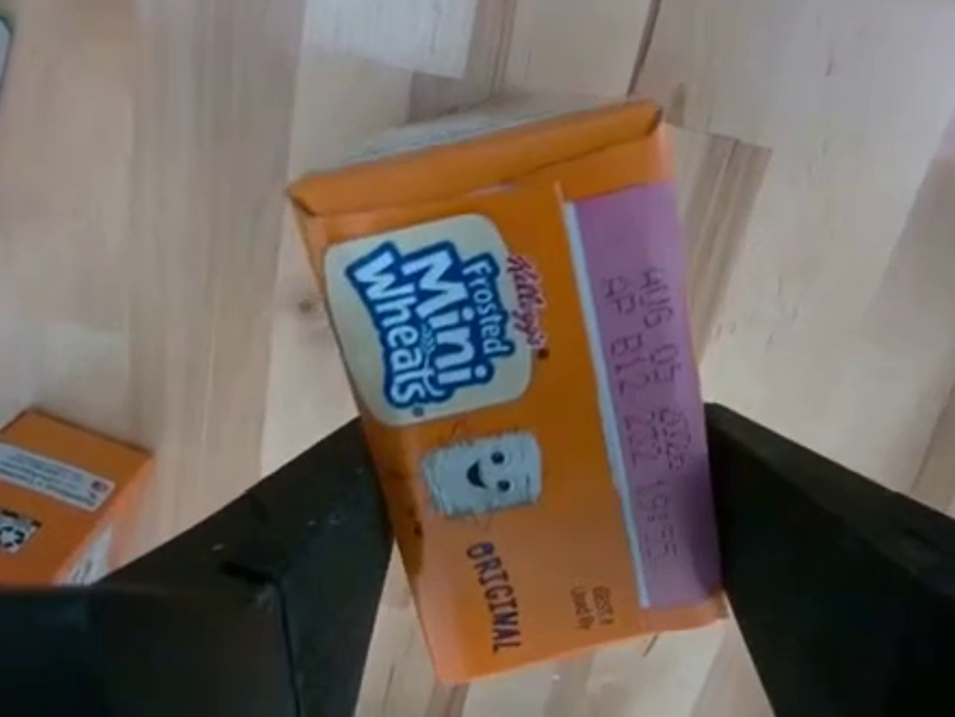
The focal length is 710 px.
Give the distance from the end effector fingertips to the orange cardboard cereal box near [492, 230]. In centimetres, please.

4.2

